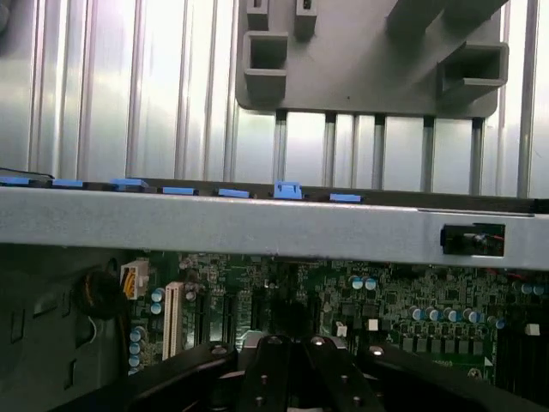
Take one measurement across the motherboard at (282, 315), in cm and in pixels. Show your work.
Actual span: about 28.1 cm
Edge pixels: (131, 311), (508, 321)
Span in pixels = sqrt((508 - 131)^2 + (321 - 311)^2) = 377 px
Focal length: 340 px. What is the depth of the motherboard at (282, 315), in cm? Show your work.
Depth = focal length * actual span / span in pixels = 340 * 28.1 / 377 = 25.3 cm
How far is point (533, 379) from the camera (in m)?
0.25
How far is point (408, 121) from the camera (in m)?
0.27
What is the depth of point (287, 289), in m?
0.25
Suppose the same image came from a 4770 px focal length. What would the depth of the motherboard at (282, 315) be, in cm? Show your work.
Depth = focal length * actual span / span in pixels = 4770 * 28.1 / 377 = 355.5 cm
